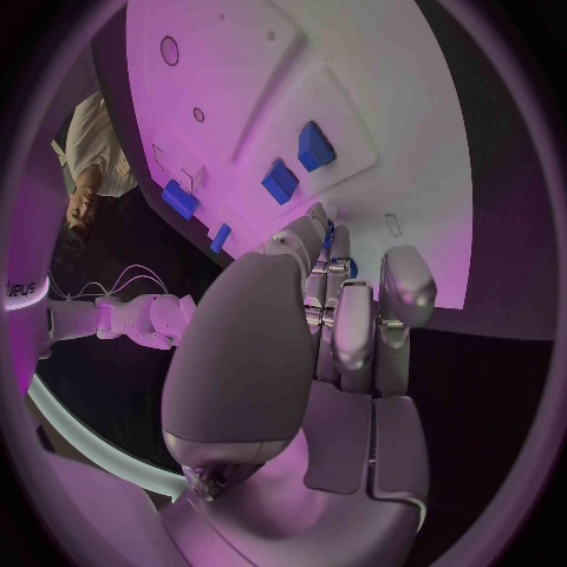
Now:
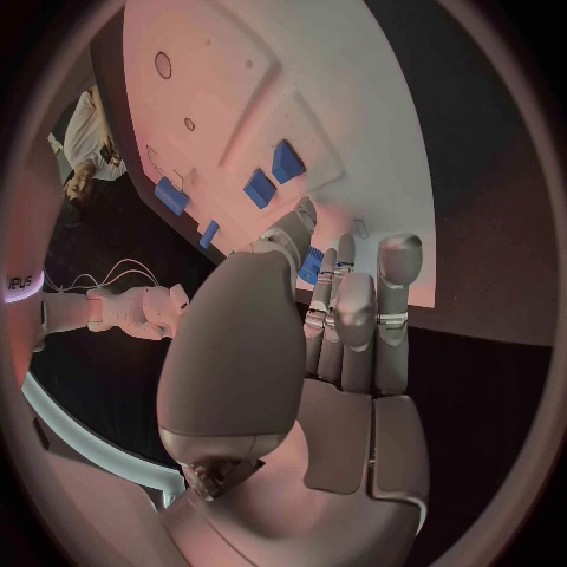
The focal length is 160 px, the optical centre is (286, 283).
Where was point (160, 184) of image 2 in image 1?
[167, 188]
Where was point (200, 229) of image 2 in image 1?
[210, 234]
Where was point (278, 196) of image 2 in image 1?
[300, 190]
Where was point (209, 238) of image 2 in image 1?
[220, 243]
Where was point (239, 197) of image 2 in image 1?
[254, 195]
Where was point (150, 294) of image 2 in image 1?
[158, 303]
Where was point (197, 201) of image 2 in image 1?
[208, 203]
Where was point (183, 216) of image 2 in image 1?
[192, 221]
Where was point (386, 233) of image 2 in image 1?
[420, 229]
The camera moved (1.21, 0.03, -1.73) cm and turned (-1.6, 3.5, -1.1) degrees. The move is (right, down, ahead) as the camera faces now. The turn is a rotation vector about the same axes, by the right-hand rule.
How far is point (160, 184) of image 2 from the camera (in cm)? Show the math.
In image 1: (167, 188)
Lens distortion: too large to triangulate
Depth by eye ≈ 20.0 cm
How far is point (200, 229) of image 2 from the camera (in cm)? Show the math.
In image 1: (210, 234)
Lens distortion: too large to triangulate
Depth by eye ≈ 30.8 cm
